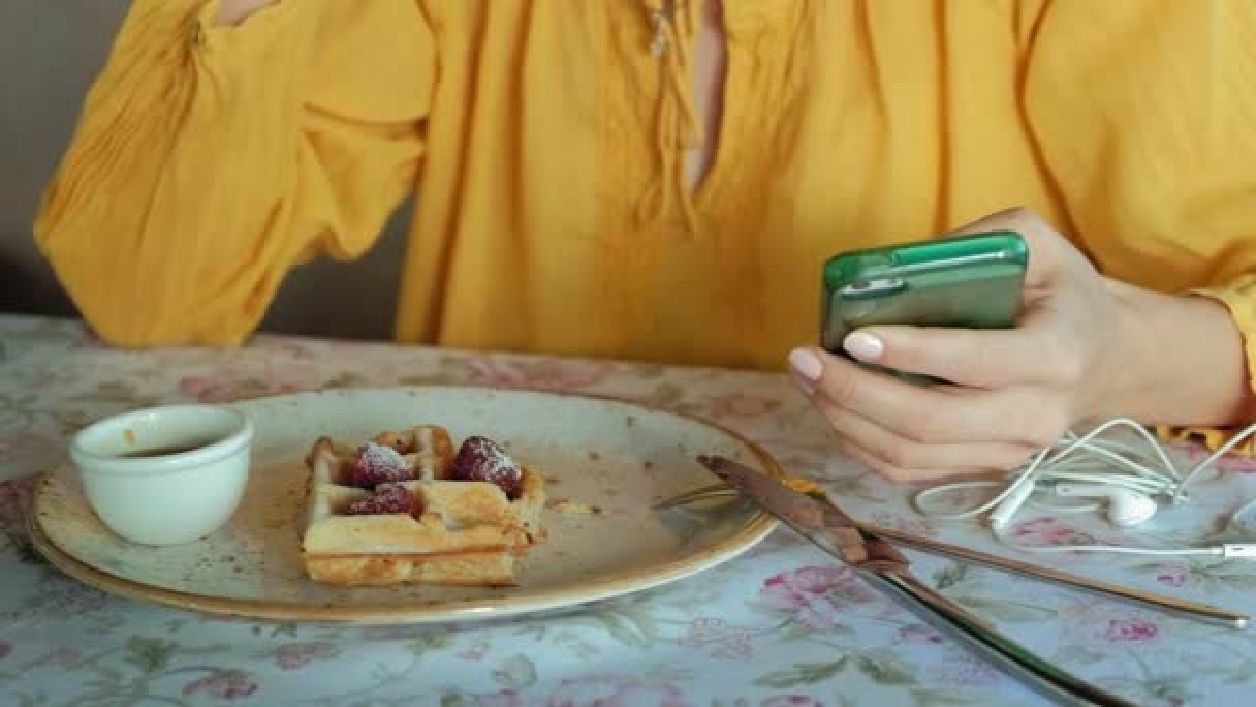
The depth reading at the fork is 72.0 centimetres.
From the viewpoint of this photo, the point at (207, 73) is 100.4 centimetres away.
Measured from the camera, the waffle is 71.6 centimetres away.
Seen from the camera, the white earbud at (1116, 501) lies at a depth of 79.0 centimetres.
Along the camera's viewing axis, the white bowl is 73.1 centimetres out.
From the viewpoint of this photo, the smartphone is 72.3 centimetres away.
